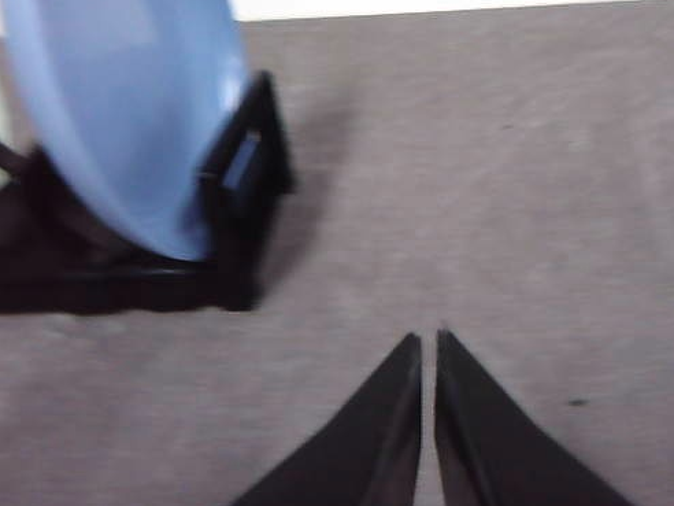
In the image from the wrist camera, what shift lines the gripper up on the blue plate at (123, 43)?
left: 5.7 inches, then up: 1.4 inches
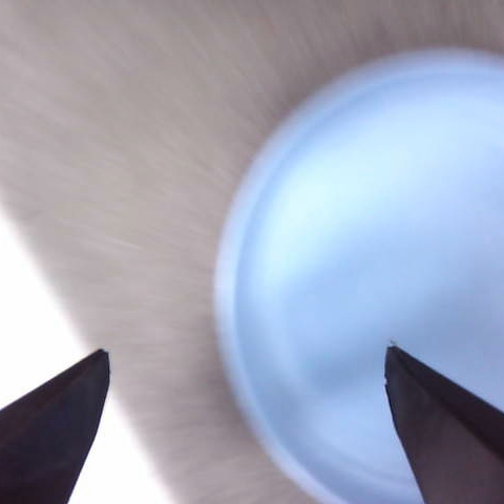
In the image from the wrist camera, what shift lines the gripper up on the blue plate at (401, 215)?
right: 2.7 inches, then up: 0.4 inches
